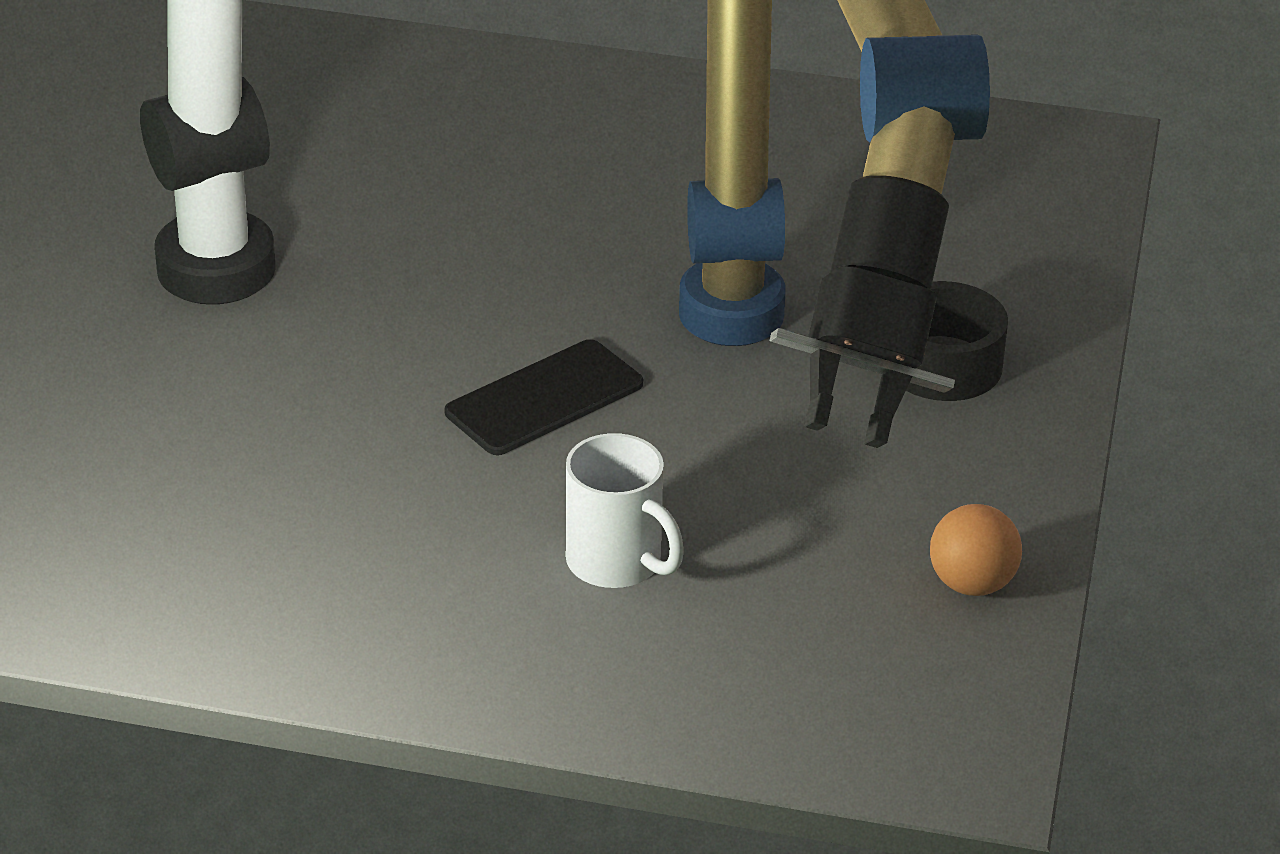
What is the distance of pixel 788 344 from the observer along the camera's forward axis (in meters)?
1.83

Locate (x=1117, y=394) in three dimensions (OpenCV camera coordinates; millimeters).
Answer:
(380, -26, 2379)

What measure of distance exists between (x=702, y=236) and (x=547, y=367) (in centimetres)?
16.2

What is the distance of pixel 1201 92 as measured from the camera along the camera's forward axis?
4.47 meters

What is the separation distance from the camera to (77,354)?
2395 mm

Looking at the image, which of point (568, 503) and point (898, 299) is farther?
point (568, 503)

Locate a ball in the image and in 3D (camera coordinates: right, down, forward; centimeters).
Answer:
(976, 549), at (24.1, 8.8, 214.2)

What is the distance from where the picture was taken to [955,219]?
8.418ft

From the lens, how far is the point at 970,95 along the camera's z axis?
1.85 meters

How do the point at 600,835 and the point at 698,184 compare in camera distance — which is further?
the point at 600,835

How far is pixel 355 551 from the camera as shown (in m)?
2.21

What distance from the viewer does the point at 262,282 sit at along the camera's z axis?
8.070ft

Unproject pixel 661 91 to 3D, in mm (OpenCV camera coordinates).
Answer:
(20, -305, 2718)

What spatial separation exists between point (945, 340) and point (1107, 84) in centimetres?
215.2

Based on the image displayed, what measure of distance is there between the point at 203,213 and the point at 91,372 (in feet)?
0.52

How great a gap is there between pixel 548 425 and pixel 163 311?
353 millimetres

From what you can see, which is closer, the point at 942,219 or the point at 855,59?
the point at 942,219

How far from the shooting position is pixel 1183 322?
401.8 centimetres
